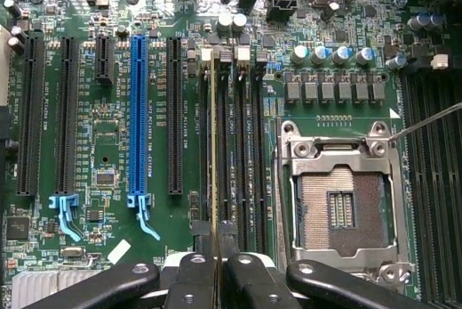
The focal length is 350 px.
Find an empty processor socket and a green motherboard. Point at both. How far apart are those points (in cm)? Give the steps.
Empty processor socket: at (340, 205), depth ≈ 19.9 cm
Green motherboard: at (108, 201), depth ≈ 19.7 cm
Difference across the image ≈ 13.2 cm
Depth difference = 19.9 − 19.7 = 0.2 cm
Straight-line distance = √(difference across the image² + depth difference²) = √(13.2² + 0.2²) = 13.2 cm
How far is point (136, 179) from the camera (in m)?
0.19
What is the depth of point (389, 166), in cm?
20.5
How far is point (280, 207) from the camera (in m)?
0.20
